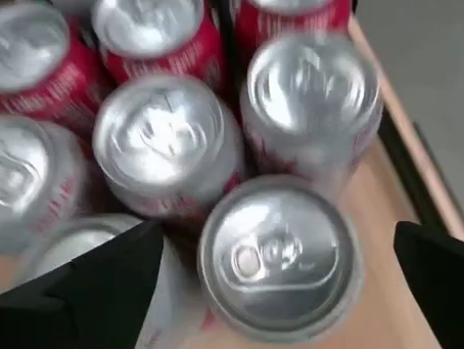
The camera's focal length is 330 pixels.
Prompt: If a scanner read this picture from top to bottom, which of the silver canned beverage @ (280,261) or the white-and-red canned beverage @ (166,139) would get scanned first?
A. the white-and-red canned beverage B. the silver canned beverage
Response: A. the white-and-red canned beverage

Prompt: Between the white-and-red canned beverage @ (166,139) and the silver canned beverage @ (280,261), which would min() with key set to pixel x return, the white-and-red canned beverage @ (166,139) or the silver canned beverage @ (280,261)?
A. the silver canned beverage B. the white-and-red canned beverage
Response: B. the white-and-red canned beverage

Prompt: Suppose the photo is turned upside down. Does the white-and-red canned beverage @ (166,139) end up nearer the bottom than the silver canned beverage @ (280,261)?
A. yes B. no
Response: A. yes

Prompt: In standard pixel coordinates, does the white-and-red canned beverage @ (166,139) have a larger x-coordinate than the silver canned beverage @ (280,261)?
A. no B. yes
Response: A. no

